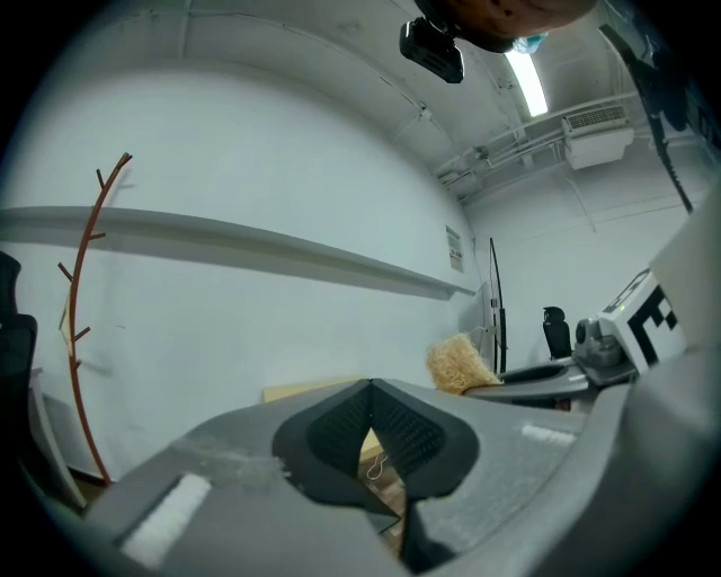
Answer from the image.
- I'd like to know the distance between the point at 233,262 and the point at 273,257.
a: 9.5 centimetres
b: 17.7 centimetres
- b: 17.7 centimetres
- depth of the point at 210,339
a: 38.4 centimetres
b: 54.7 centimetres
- b: 54.7 centimetres
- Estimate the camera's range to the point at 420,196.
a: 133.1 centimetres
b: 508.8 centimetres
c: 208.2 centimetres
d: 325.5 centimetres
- a: 133.1 centimetres
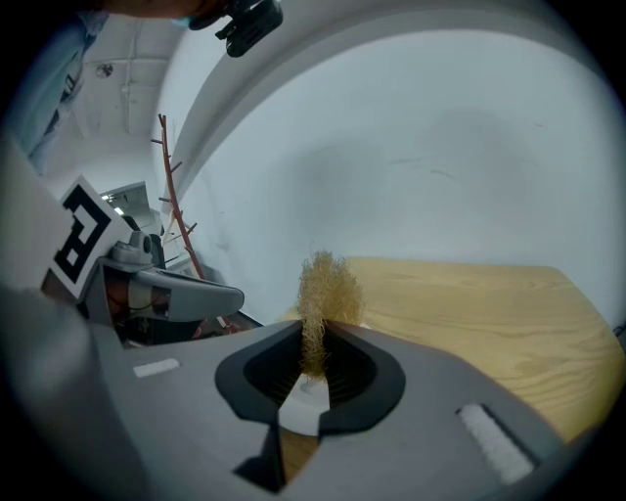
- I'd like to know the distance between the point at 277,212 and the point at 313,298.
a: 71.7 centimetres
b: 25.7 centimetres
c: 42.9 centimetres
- c: 42.9 centimetres
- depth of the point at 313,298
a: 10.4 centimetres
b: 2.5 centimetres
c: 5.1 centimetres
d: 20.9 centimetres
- a: 10.4 centimetres
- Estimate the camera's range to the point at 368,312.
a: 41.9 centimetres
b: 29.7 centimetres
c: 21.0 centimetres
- c: 21.0 centimetres
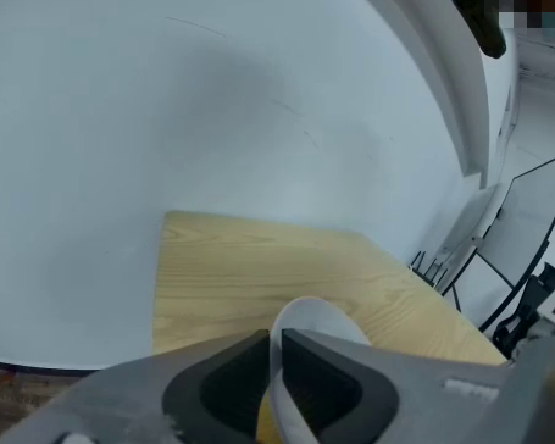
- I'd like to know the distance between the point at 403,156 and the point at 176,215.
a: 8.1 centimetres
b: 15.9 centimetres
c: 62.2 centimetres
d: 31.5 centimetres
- c: 62.2 centimetres
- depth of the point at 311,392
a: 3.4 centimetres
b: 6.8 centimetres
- b: 6.8 centimetres
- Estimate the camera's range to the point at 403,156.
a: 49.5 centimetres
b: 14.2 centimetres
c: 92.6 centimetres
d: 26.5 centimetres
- a: 49.5 centimetres
